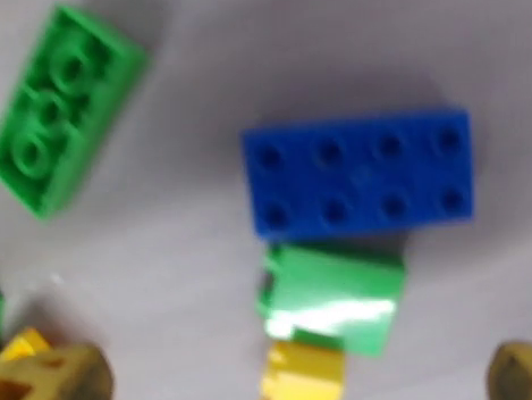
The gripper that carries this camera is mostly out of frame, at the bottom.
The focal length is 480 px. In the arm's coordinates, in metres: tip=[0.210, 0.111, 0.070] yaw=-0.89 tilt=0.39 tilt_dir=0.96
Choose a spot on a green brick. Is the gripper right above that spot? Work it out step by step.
Green brick: pixel (332, 297)
Where the gripper would land: (328, 293)
Error right in the image ≈ 0.002 m
Error up in the image ≈ -0.001 m
Image right, in the arm's axes = (cos(yaw), sin(yaw)) = (cos(-0.89), sin(-0.89)) = (0.629, -0.777)
Image up, in the arm's axes = (-sin(yaw), cos(yaw)) = (0.777, 0.629)
Move = error right × image right + error up × image up = 0.002 × (0.629, -0.777) + (-0.001) × (0.777, 0.629) = (0.000, -0.002) m
Target = tip + move = (0.210, 0.111) + (0.000, -0.002) = (0.210, 0.109) m
Length of the move = √(0.000² + (-0.002)²) = 0.002 m
Lined up (within 0.02 m)? 0.002 < 0.02, so yes
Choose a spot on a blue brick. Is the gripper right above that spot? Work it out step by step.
Blue brick: pixel (359, 173)
Where the gripper would land: (328, 293)
Error right in the image ≈ 0.008 m
Error up in the image ≈ 0.036 m
Image right, in the arm's axes = (cos(yaw), sin(yaw)) = (cos(-0.89), sin(-0.89)) = (0.629, -0.777)
Image up, in the arm's axes = (-sin(yaw), cos(yaw)) = (0.777, 0.629)
Move = error right × image right + error up × image up = 0.008 × (0.629, -0.777) + 0.036 × (0.777, 0.629) = (0.033, 0.016) m
Target = tip + move = (0.210, 0.111) + (0.033, 0.016) = (0.243, 0.127) m
Length of the move = √(0.033² + 0.016²) = 0.037 m
Lined up (within 0.02 m)? 0.037 ≥ 0.02, so no
